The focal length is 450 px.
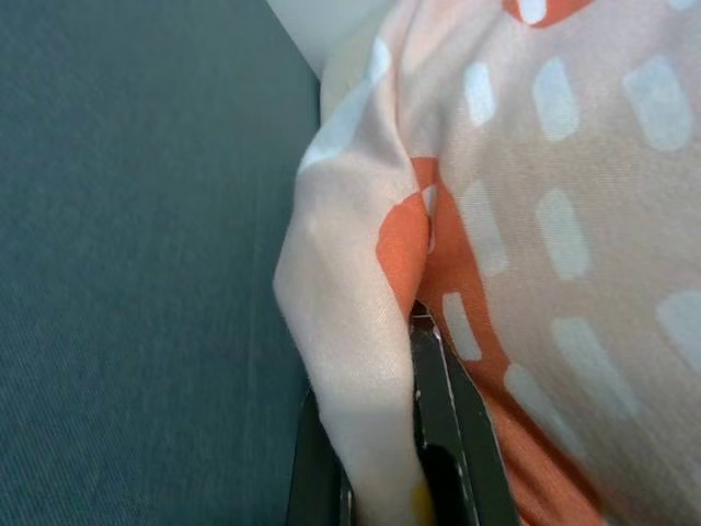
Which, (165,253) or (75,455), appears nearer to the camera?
(75,455)

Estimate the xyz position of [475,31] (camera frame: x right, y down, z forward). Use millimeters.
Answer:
(29, -56, 106)

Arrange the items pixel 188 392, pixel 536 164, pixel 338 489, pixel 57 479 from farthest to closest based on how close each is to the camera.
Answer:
pixel 188 392 → pixel 57 479 → pixel 536 164 → pixel 338 489

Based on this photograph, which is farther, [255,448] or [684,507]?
[255,448]

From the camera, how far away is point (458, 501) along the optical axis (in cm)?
6.0

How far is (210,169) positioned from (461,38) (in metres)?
0.234

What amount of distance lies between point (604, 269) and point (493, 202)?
0.079 feet

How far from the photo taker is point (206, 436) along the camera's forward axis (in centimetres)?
19.9

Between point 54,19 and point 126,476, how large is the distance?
0.228 m

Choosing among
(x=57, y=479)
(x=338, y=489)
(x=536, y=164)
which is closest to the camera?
(x=338, y=489)

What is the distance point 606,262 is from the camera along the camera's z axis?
7.2 cm

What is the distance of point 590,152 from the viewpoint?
77 mm

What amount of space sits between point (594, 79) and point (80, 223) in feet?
0.642

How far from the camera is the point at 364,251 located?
0.080 metres

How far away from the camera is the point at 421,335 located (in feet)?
0.253

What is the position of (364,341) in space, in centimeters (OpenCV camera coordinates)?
(0.1, 1.2, 6.9)

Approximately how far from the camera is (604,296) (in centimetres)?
7.2

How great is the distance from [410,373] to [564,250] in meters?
0.035

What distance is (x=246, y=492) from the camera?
20.6cm

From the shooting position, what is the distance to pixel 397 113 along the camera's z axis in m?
0.107

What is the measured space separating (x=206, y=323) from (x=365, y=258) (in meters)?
0.176

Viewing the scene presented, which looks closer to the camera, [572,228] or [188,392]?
[572,228]

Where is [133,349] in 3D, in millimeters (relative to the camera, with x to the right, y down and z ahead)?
(-93, 36, 185)
